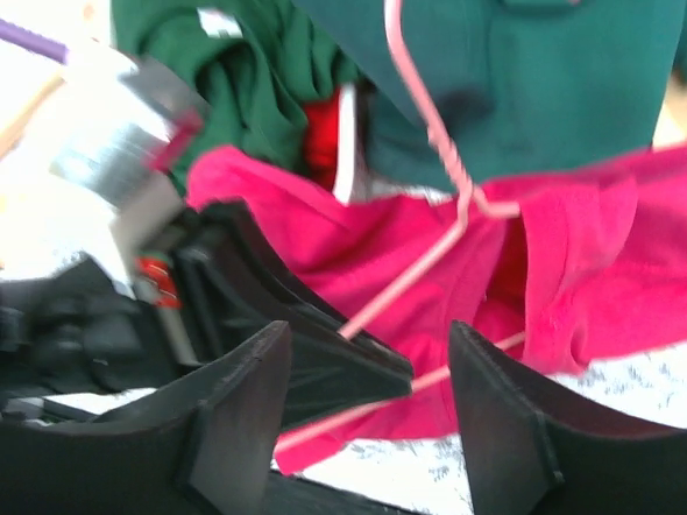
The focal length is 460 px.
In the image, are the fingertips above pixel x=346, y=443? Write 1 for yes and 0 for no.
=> 1
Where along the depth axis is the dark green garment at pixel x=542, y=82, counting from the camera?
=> ~30.2 centimetres
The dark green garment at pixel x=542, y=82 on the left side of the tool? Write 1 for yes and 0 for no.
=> 0
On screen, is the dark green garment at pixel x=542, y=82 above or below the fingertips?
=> above
